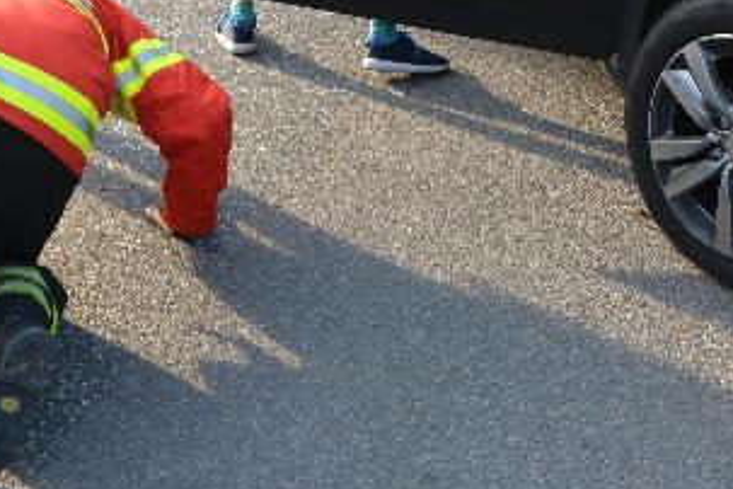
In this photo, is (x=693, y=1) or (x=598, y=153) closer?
(x=693, y=1)

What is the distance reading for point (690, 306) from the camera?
3.33m

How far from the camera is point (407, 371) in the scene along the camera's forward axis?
10.1ft

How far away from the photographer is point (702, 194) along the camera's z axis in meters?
3.42

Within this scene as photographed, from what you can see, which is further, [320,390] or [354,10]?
[354,10]

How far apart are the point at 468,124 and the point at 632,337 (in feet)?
3.51

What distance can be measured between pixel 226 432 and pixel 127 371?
30cm

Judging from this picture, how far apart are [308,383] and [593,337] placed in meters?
0.65

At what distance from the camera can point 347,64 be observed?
442cm

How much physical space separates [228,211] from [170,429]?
2.82 ft

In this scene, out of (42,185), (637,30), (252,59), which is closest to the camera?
(42,185)

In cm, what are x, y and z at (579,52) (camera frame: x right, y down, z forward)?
(54, -49, 367)

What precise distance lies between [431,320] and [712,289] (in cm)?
67

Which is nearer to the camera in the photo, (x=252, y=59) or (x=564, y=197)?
(x=564, y=197)

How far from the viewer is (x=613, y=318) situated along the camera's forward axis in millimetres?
3282

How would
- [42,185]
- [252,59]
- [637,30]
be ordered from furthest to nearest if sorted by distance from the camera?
1. [252,59]
2. [637,30]
3. [42,185]

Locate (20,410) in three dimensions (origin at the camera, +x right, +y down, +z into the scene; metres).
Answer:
(-0.63, 0.30, 2.61)

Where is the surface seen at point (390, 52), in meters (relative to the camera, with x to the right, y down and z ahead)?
(0.07, -0.58, 4.31)

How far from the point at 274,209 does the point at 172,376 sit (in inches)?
28.3

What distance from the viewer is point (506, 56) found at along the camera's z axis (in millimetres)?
4494

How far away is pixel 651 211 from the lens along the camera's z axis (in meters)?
3.52

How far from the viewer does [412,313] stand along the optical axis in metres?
3.27

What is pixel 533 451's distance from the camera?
2874mm
